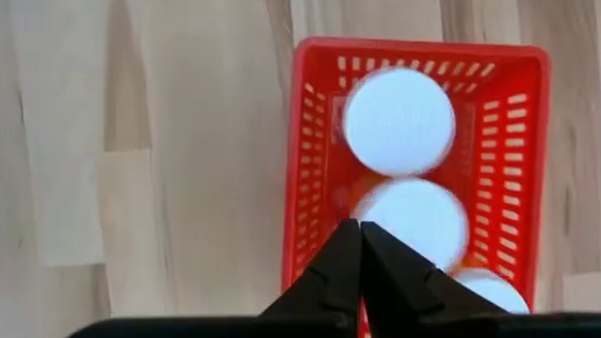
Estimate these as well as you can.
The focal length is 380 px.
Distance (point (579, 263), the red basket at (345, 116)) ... 17.4 cm
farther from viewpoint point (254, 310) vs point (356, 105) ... point (254, 310)
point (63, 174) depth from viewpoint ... 24.9 cm
